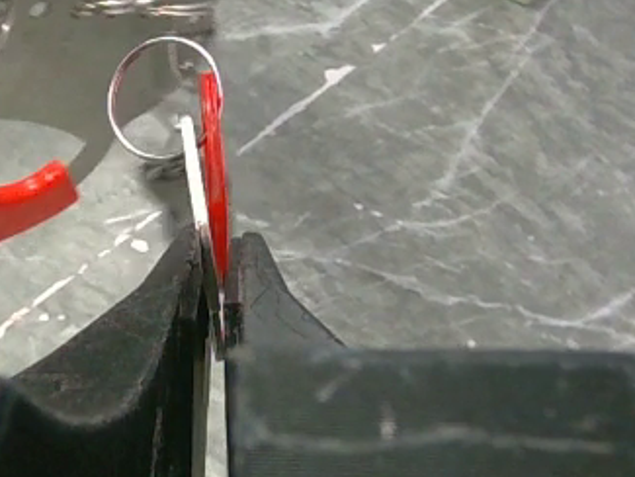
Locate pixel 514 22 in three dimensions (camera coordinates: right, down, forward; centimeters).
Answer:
(13.2, -14.4, 51.2)

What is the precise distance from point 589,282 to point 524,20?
0.187 m

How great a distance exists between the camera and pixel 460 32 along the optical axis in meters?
0.501

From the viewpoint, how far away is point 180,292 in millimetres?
106

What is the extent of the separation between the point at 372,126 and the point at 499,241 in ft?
0.321

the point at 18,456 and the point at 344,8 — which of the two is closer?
the point at 18,456

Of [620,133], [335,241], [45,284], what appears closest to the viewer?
[45,284]

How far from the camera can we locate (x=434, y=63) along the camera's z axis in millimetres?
485

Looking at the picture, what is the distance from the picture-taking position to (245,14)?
0.479m

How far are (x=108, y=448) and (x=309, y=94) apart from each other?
0.426m

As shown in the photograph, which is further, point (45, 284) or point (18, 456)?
point (45, 284)

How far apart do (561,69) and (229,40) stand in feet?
0.705

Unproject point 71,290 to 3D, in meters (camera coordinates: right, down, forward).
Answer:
(-0.124, 0.026, 0.384)

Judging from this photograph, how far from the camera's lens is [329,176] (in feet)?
1.432

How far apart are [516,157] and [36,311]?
28.4 centimetres

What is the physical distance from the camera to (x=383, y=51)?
483 mm

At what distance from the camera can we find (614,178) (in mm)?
467

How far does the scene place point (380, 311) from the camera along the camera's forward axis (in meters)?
0.406

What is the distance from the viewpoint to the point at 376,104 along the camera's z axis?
0.465 m

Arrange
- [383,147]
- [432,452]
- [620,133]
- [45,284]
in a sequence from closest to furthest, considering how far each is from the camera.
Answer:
[432,452] < [45,284] < [383,147] < [620,133]

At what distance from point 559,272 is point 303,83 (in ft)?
0.595

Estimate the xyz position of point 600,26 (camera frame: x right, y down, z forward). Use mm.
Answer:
(192, -144, 523)

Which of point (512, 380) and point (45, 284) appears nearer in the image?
point (512, 380)
